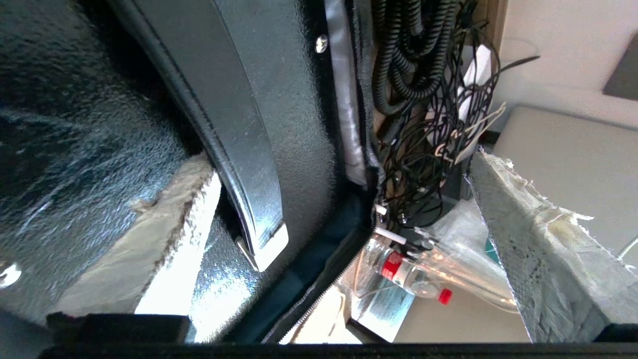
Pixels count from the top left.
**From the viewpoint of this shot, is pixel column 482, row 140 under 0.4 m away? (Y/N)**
N

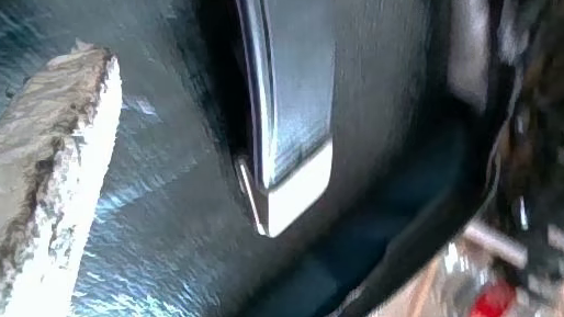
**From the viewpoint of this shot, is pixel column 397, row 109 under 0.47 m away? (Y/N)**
Y

